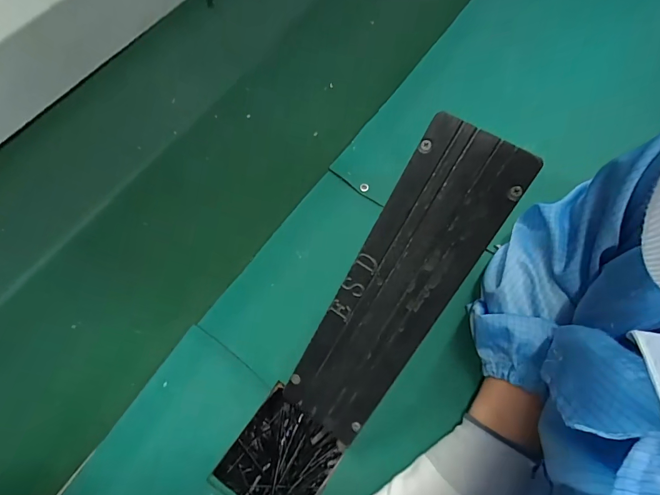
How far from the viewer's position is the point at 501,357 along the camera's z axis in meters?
0.319

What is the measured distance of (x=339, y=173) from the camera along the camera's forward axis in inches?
17.30

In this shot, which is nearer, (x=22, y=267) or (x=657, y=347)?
(x=657, y=347)

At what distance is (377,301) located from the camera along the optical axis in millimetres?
296

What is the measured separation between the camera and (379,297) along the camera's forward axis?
0.967 ft

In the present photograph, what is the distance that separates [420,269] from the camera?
27.7 cm

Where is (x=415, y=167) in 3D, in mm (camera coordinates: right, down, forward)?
(62, -58, 265)

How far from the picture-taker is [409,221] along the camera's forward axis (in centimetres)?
27.4

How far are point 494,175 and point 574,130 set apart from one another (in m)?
0.697

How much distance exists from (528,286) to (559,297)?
0.024 m

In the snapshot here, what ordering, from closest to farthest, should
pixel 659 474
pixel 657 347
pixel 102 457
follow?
pixel 659 474 → pixel 657 347 → pixel 102 457

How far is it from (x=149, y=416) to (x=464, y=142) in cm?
36.6

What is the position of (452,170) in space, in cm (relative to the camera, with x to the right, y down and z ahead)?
(8.6, -5.4, 26.0)

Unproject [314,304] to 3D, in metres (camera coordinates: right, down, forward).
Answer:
(-0.017, 0.060, 0.391)

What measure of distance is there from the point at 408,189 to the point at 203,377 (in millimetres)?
266

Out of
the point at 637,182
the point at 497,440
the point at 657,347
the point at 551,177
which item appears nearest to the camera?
the point at 657,347

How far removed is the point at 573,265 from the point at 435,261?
132 millimetres

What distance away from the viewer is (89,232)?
0.444m

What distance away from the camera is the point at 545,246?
345mm

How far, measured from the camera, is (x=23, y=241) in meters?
0.467

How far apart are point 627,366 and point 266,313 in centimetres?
29.5

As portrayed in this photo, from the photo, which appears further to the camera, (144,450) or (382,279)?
(144,450)

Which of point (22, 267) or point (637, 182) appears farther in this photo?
point (22, 267)
